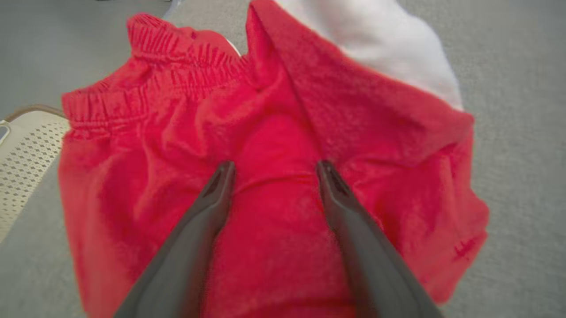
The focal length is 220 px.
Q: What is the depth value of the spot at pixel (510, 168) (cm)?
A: 10.3
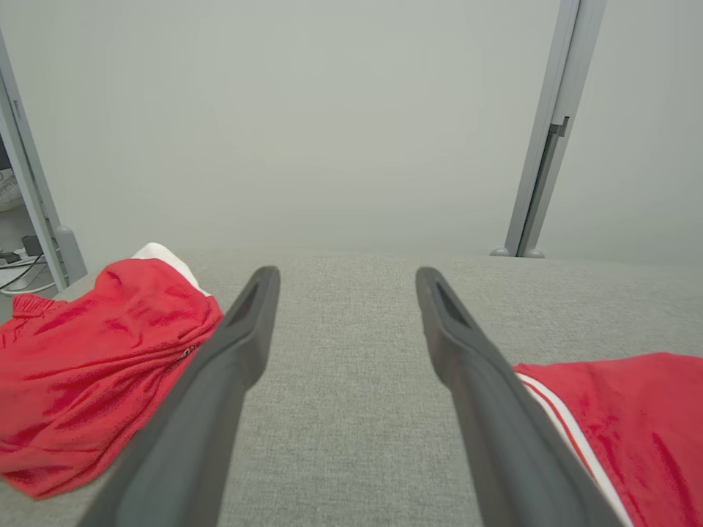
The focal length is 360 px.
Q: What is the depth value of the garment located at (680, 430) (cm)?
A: 17.8
